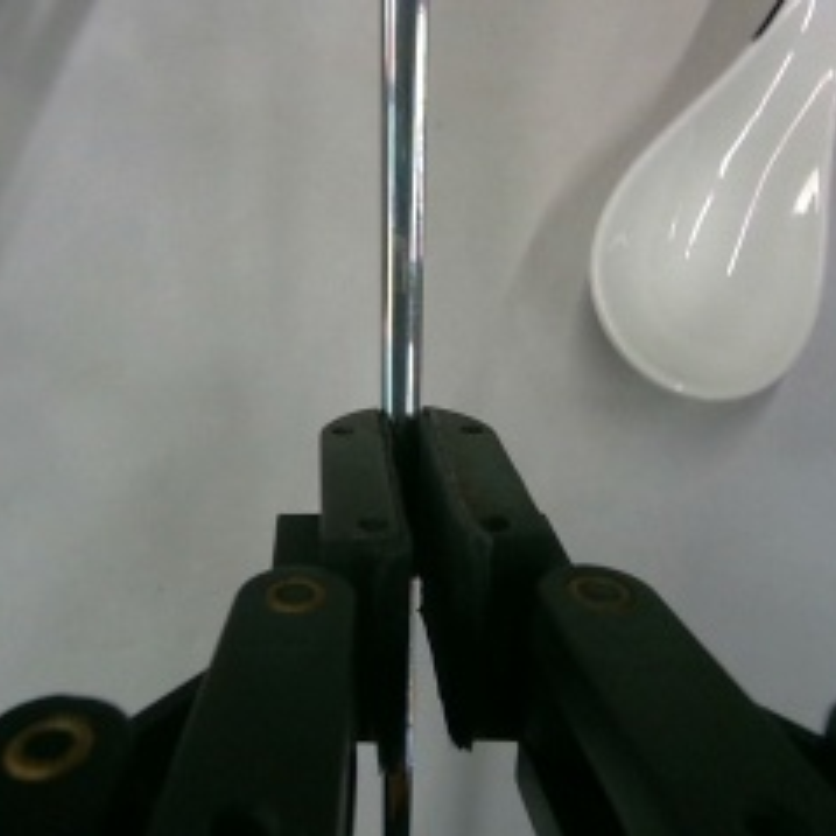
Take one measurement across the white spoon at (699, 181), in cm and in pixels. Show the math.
Real size ≈ 3.6 cm
Edges: (630, 168), (826, 207)
Size in pixels = √((826 - 630)² + (207 - 168)²) = 200 px
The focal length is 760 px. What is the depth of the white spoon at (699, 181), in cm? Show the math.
Depth = focal length · real size / size in pixels = 760 · 3.6 / 200 = 13.7 cm
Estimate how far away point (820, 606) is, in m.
0.146
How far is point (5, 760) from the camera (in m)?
0.054
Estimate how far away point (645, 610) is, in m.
0.066
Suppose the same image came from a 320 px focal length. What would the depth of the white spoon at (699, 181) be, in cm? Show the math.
Depth = focal length · real size / size in pixels = 320 · 3.6 / 200 = 5.8 cm
